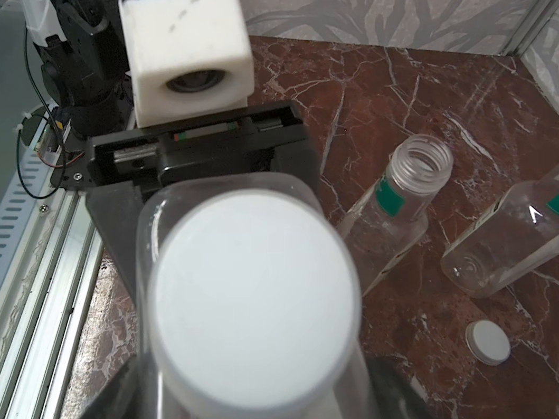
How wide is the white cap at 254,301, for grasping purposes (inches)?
~1.5 inches
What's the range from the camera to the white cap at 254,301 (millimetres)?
~64 millimetres
